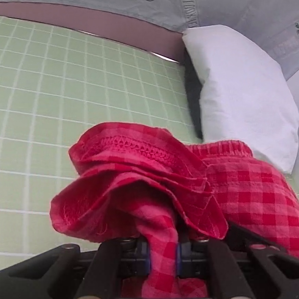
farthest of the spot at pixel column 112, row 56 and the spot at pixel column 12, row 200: spot at pixel column 112, row 56
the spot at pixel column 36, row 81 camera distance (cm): 36.6
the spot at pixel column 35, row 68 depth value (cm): 38.1
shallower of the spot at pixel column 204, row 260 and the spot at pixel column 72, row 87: spot at pixel column 204, row 260
